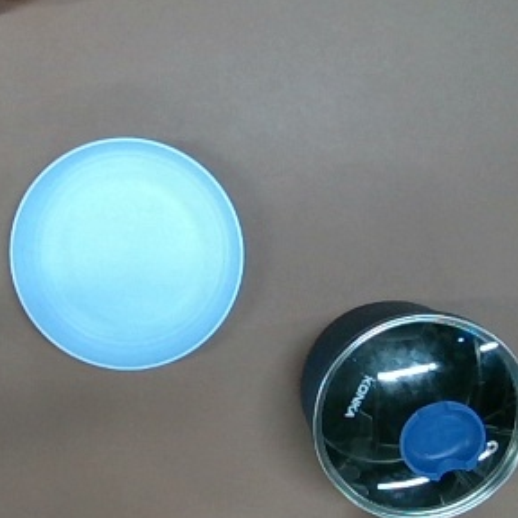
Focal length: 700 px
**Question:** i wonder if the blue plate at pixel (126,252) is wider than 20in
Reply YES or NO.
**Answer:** NO

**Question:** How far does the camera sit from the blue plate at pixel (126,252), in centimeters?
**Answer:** Approximately 61.7cm

